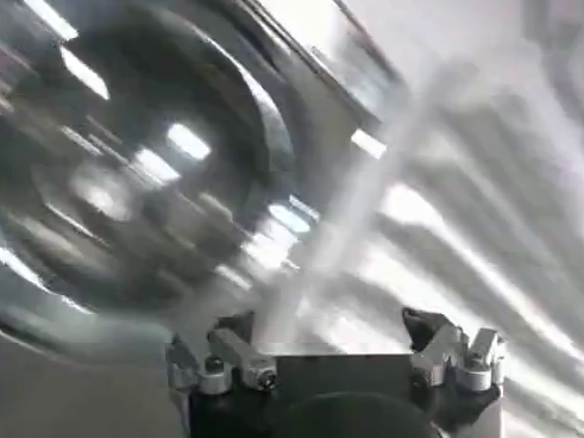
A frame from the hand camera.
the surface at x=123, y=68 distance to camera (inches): 25.1
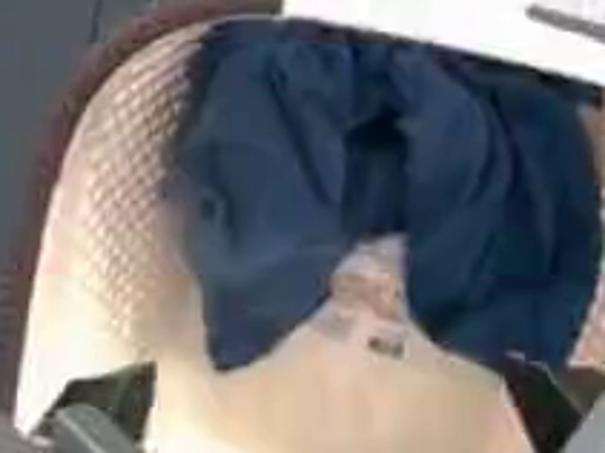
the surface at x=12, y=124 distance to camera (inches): 25.2
